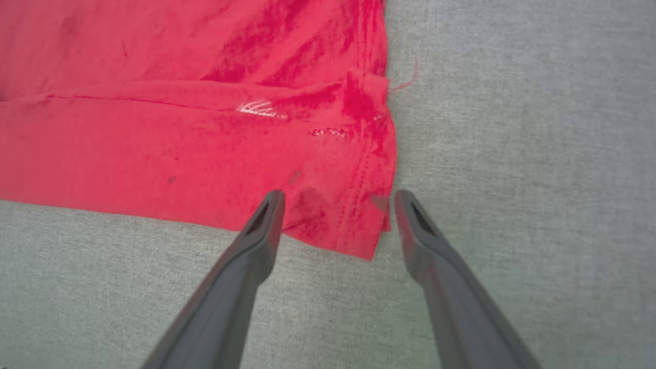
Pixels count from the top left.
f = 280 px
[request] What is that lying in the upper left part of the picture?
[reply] A piece of red fabric
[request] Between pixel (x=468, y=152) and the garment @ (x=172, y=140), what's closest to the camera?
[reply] pixel (x=468, y=152)
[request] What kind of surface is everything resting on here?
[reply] A plain grey, cloth-like surface
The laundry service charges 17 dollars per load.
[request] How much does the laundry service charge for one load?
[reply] 17 dollars
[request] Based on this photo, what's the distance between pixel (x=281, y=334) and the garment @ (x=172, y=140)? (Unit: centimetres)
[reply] 12.2
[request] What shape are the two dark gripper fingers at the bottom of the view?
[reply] They are long and narrow, tapering towards blunt, rounded tips.
